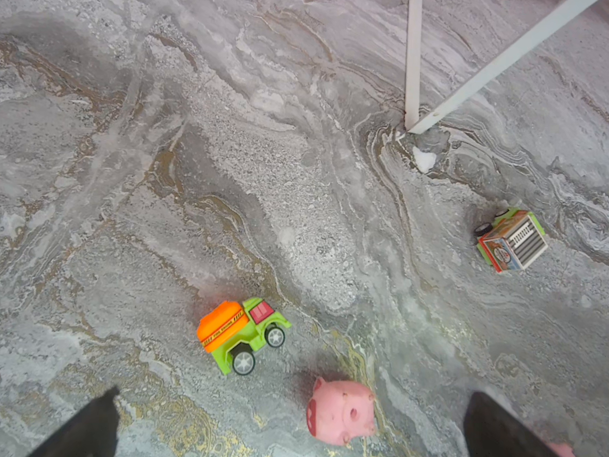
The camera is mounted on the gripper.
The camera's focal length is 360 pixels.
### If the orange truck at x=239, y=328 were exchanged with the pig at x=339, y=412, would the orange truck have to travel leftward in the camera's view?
no

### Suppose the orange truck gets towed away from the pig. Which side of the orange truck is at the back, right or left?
right

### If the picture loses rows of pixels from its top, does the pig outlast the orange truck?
yes

